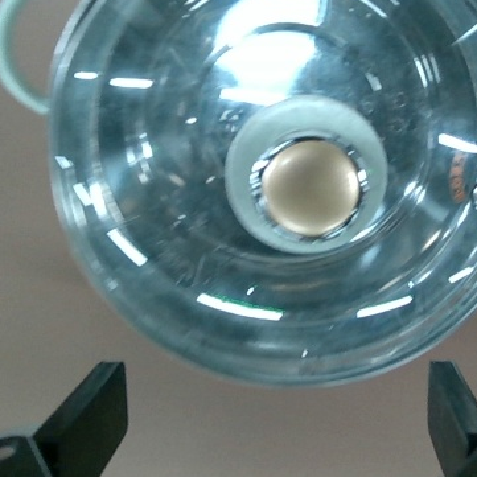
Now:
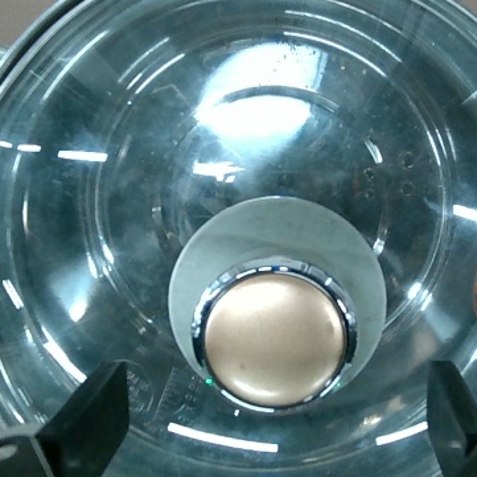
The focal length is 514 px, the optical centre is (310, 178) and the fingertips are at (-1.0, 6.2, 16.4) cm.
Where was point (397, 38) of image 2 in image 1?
out of view
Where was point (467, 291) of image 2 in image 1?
[445, 176]
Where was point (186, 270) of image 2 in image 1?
[242, 146]
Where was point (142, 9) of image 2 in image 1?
out of view
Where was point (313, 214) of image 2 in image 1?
[336, 108]
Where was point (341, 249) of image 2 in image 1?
[356, 134]
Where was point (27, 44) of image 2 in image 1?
out of view
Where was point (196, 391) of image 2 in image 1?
[226, 268]
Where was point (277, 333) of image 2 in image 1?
[312, 182]
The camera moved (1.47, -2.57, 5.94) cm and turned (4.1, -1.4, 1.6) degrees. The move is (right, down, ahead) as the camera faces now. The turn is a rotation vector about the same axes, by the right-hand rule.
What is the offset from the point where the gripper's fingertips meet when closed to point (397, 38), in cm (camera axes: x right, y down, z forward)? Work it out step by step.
Same point in image 1: out of view, so can't triangulate
Depth ~ 19.8 cm
Right of the camera = (x - centre x) * depth / focal length = (397 - 310) * 19.8 / 514 = 3.4 cm
Down from the camera = (y - centre y) * depth / focal length = (38 - 178) * 19.8 / 514 = -5.4 cm
From the fingertips = (right, down, depth) - fingertips = (3.4, -5.4, 19.8) - (-1.0, 6.2, 16.4) = (4.4, -11.6, 3.4) cm
If I closed now, would that point be between the fingertips? no
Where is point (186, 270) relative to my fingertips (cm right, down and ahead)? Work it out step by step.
Same point in image 1: (242, 146)
Lens distortion: small
Corrected for the turn = (242, 146) rotated by (-4.1, 1.4, -1.6) degrees = (255, 185)
Shift in y = 185 - 270 = -85 px
Pixels from centre = 185 - 178 = 7 px
Depth = (focal length * move down - pixels from centre * move ahead) / shift = (514 * (-2.57) - 7 * 5.94) / (-85) = (-1320.98 - 41.58) / (-85) = -1362.56 / (-85) = 16.0 cm
Right of the camera = (x - centre x) * depth / focal length = (186 - 310) * 16.0 / 514 = -3.9 cm
Down from the camera = (y - centre y) * depth / focal length = (270 - 178) * 16.0 / 514 = 2.9 cm
From the fingertips = (right, down, depth) - fingertips = (-3.9, 2.9, 16.0) - (-1.0, 6.2, 16.4) = (-2.9, -3.3, -0.4) cm
If I closed now, would that point be between the fingertips? no
